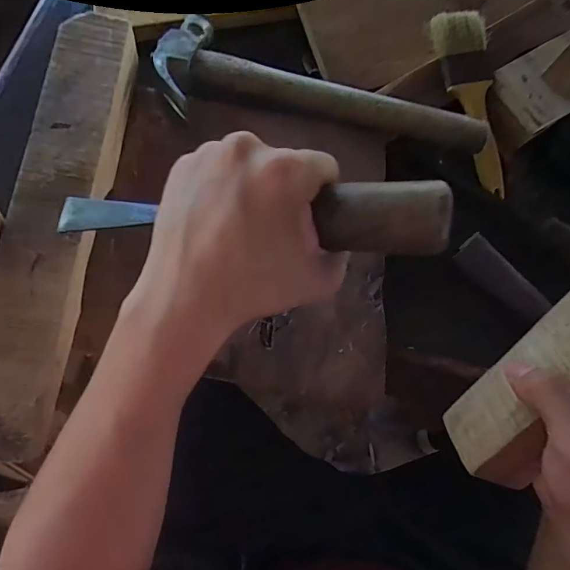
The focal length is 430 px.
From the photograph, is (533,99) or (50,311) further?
(533,99)

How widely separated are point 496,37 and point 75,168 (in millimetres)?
390

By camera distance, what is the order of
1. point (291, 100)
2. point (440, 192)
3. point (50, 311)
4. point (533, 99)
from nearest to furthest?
1. point (440, 192)
2. point (50, 311)
3. point (291, 100)
4. point (533, 99)

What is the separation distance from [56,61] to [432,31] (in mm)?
311

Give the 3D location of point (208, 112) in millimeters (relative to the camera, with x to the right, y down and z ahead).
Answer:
(-64, -145, 366)

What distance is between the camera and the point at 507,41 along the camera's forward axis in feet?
1.324

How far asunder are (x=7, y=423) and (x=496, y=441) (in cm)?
27.8

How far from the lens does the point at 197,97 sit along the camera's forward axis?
1.182 feet

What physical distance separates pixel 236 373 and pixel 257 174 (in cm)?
16.9

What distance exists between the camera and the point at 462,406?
0.951 feet

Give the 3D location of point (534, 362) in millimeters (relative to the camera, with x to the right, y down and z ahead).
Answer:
(144, 45, 251)

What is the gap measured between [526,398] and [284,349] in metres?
0.153

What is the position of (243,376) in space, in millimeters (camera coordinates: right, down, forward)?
(-30, 65, 309)

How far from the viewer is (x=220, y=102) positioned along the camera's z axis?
36.3cm

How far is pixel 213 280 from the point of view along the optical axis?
0.193 meters

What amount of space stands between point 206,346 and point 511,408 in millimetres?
182

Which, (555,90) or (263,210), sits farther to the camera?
(555,90)

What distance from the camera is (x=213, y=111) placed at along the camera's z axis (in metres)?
0.366

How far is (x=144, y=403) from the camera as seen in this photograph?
20.6 centimetres

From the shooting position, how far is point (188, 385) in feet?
0.710

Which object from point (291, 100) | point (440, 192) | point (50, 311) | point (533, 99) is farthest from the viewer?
point (533, 99)

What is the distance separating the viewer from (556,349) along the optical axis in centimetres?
24.4

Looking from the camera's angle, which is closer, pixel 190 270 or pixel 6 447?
pixel 190 270
